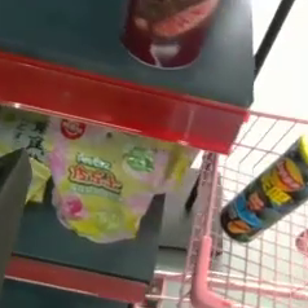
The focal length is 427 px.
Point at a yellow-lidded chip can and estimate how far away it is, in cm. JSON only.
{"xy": [284, 185], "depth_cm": 51.2}
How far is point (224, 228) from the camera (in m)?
0.63
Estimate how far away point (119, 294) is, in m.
0.68
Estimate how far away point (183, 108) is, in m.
0.32
